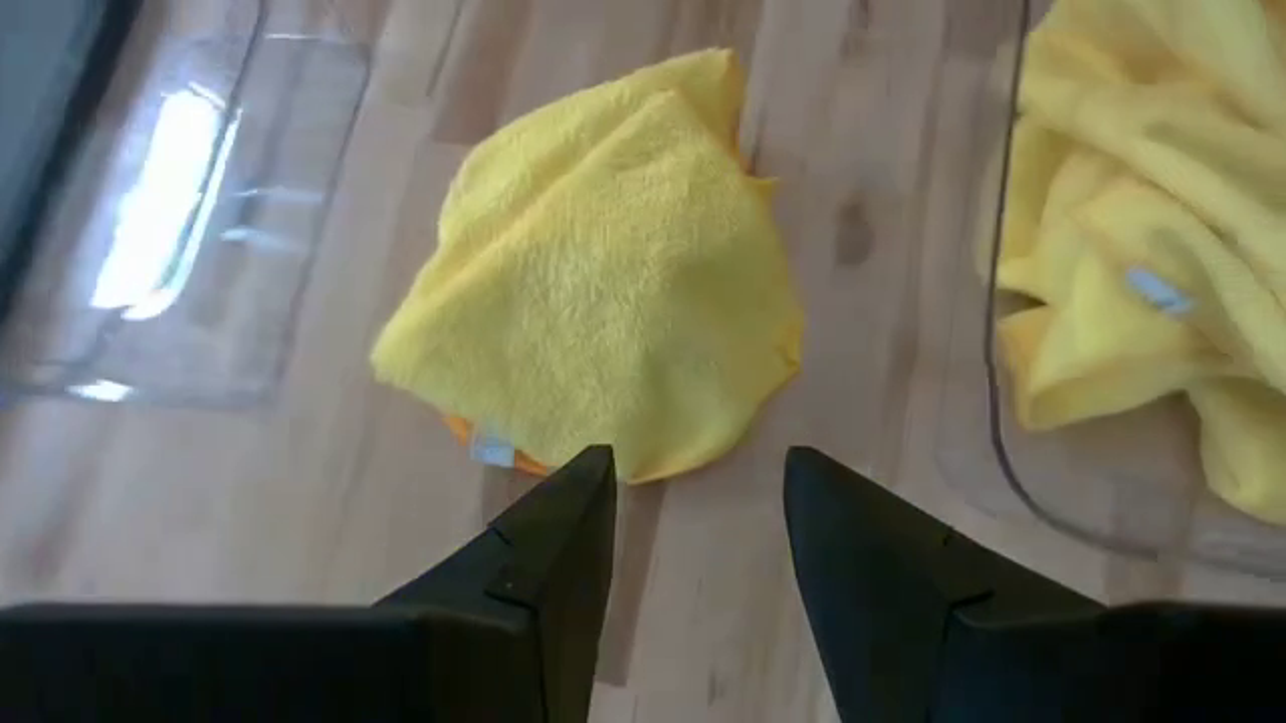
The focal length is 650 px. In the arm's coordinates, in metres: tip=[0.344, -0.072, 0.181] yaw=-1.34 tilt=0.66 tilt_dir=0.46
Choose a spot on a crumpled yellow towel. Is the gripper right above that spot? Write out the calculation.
Crumpled yellow towel: pixel (593, 282)
Where the gripper would land: (747, 532)
Gap right in the picture ≈ -0.053 m
Gap up in the picture ≈ 0.094 m
Picture right, in the arm's axes = (cos(yaw), sin(yaw)) = (cos(-1.34), sin(-1.34)) = (0.229, -0.973)
Picture up, in the arm's axes = (-sin(yaw), cos(yaw)) = (0.973, 0.229)
Move = gap right * picture right + gap up * picture up = -0.053 * (0.229, -0.973) + 0.094 * (0.973, 0.229) = (0.079, 0.073) m
New position = tip + move = (0.344, -0.072) + (0.079, 0.073) = (0.423, 0.001) m
Distance to move = sqrt(0.079^2 + 0.073^2) = 0.108 m
Lined up (within 0.02 m)? 0.108 >= 0.02, so no
